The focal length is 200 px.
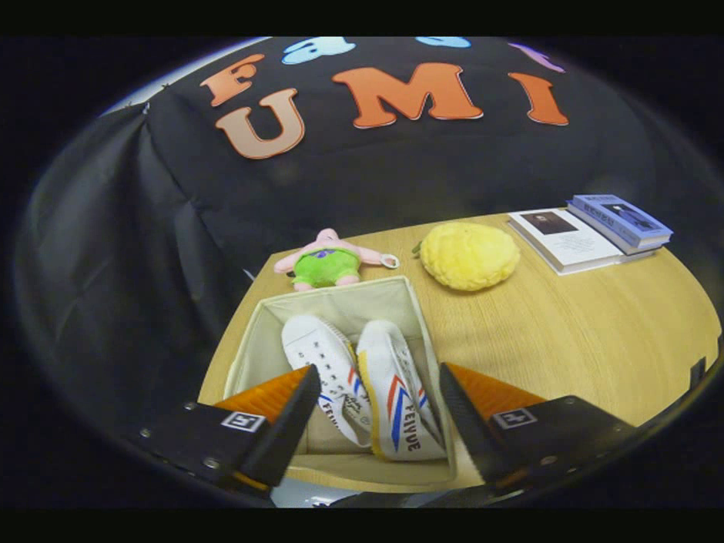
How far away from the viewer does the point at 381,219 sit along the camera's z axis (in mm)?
562

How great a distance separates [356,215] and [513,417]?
55.0 cm

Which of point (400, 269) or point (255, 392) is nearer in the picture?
point (255, 392)

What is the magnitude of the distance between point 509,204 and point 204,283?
3.338 ft

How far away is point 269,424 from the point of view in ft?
0.23

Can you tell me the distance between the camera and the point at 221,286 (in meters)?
0.62

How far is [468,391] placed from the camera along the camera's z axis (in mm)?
91

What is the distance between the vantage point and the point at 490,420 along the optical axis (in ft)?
0.21

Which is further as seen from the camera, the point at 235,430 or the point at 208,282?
the point at 208,282

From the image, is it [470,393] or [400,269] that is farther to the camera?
[400,269]

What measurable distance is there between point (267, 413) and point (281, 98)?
0.56 meters

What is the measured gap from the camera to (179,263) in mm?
512

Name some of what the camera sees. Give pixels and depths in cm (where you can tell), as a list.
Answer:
- open storage box [242, 357]
- yellow sponge [469, 256]: 27.4 cm
- wooden table [573, 334]
- plush toy [326, 261]: 34.8 cm

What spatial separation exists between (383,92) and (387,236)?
0.35 metres

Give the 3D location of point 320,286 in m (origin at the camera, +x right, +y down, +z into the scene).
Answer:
(-0.073, 0.026, 0.358)

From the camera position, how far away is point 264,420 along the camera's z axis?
68 millimetres

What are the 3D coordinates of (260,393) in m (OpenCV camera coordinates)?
(-0.058, 0.070, 0.096)

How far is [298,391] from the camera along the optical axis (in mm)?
103
